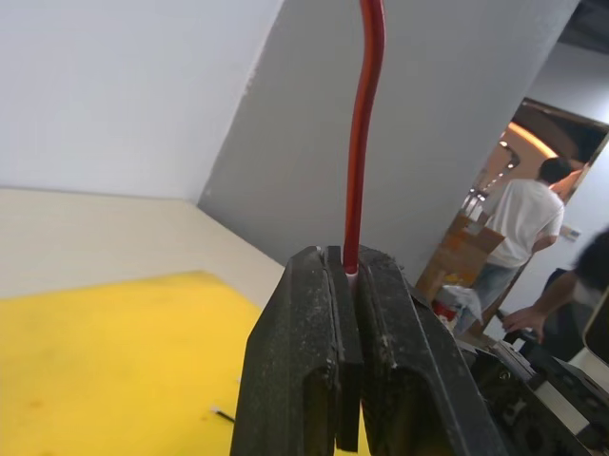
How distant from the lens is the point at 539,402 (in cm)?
13.1

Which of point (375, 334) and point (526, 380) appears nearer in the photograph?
point (375, 334)

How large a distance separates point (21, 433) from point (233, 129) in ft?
2.364

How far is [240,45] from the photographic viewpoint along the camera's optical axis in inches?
30.57

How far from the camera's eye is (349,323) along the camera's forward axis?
0.064 metres

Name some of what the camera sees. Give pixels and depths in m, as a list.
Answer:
- short dark stick (221, 413): 0.306 m

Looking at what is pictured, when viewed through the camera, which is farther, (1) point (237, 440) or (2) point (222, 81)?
(2) point (222, 81)

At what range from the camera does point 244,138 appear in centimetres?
84.4

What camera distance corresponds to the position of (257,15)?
781mm

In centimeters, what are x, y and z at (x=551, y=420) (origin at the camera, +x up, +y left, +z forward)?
(-6.4, -8.4, 13.0)

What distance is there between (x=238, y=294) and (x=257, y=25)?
0.596 meters

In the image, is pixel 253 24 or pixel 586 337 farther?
pixel 253 24

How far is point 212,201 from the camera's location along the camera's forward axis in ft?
2.884

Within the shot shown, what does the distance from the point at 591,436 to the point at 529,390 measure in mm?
23

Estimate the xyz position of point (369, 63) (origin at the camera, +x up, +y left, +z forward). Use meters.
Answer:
(0.029, -0.011, 0.064)

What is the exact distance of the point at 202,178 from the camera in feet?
2.826

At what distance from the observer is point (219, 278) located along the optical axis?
0.537m
